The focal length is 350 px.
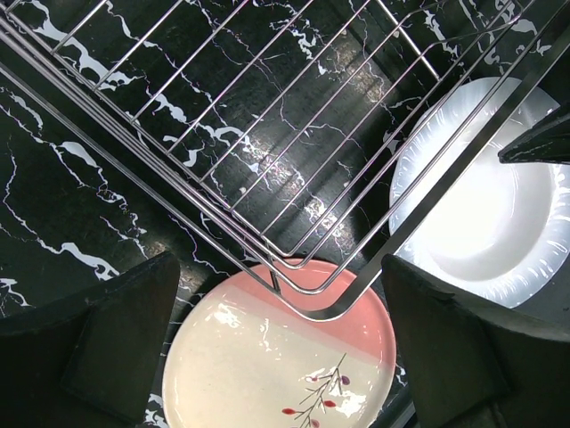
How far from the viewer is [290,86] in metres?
0.280

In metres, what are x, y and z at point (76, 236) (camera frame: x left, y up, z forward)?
(0.155, -0.014, 0.254)

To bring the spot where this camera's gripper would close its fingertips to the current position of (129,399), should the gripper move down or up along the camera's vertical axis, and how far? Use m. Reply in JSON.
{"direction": "down", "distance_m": 0.034}

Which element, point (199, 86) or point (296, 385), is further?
point (296, 385)

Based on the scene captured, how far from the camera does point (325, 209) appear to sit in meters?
0.303

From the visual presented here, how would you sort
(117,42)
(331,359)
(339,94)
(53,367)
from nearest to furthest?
1. (53,367)
2. (117,42)
3. (339,94)
4. (331,359)

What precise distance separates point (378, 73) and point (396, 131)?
0.171 ft

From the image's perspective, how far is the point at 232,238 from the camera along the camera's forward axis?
285mm

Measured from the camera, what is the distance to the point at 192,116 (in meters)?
0.264

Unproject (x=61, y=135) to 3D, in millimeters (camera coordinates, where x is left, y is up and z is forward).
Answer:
(159, 58, 243)

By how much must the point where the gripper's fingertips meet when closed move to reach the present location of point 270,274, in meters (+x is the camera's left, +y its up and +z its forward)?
(0.011, -0.027, 0.135)

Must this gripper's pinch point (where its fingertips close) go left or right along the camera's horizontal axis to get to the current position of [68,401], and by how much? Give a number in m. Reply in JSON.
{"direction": "left", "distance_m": 0.044}

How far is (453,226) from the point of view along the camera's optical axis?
0.318 metres

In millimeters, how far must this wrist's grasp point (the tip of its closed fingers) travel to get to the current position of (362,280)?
68

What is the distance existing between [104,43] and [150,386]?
0.767ft

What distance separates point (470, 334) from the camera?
0.081 meters

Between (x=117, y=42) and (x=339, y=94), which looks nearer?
(x=117, y=42)

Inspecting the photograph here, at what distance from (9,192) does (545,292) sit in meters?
0.514

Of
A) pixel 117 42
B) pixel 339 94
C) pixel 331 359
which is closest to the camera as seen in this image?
pixel 117 42

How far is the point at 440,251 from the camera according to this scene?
1.015 ft

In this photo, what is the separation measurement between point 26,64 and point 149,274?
21.3 cm

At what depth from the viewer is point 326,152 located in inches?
11.65

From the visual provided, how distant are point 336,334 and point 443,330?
9.16 inches

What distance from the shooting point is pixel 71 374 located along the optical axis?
7.2cm

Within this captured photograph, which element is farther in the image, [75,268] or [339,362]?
[339,362]

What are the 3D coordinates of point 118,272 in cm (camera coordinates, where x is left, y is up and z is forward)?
(12.9, -4.2, 26.6)

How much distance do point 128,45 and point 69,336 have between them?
0.783ft
